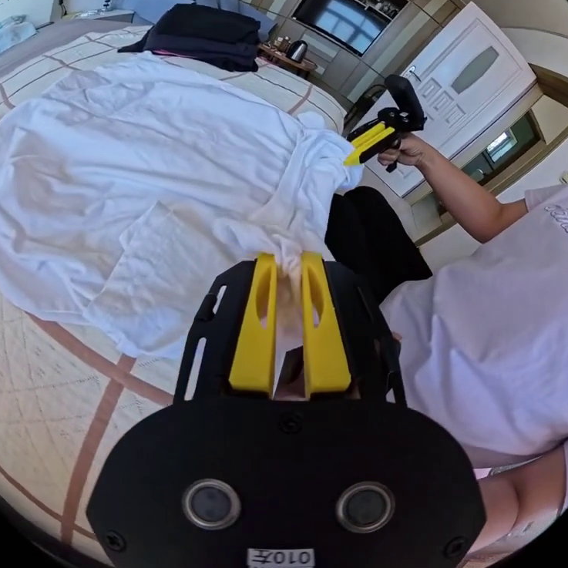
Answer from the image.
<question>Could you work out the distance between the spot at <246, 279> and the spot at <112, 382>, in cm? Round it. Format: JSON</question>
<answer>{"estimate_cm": 15}</answer>
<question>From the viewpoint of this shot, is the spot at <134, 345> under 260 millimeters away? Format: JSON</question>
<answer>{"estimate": true}</answer>
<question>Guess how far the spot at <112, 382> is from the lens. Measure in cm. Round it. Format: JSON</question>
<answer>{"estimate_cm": 13}</answer>
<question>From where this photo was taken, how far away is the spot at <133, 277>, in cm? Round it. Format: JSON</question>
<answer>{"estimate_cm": 16}</answer>
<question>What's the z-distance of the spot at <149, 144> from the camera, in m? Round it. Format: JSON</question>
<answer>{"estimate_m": 0.21}</answer>
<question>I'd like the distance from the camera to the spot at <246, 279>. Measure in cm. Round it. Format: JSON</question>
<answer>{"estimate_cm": 10}</answer>
